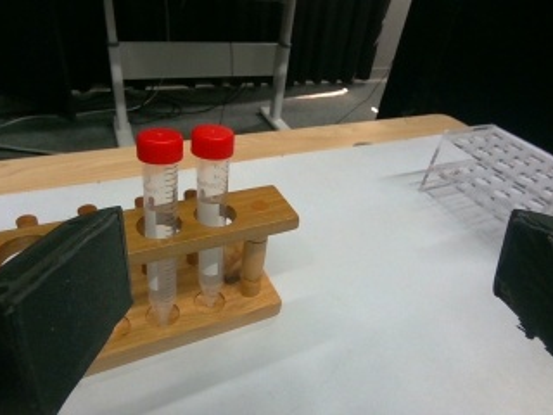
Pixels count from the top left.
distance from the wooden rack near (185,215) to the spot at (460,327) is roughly 8.4 inches
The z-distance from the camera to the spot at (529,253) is 3.0 inches.
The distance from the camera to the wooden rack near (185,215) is 7.9 inches.
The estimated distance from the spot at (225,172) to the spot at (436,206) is 11.3 inches.
